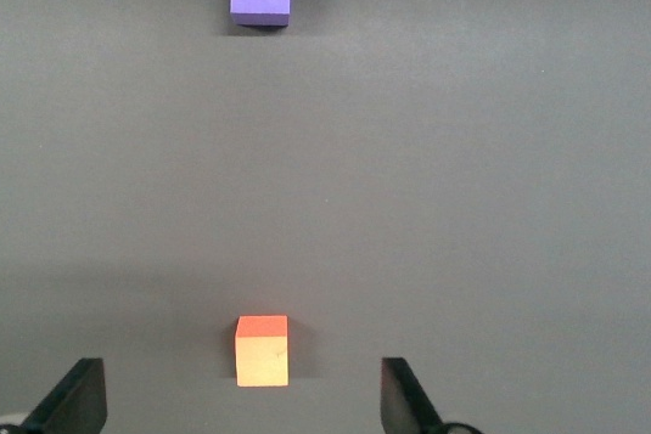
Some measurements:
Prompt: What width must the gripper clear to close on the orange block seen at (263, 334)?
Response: Maybe 6.0 cm.

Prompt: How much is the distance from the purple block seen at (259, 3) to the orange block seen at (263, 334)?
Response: About 36.9 cm.

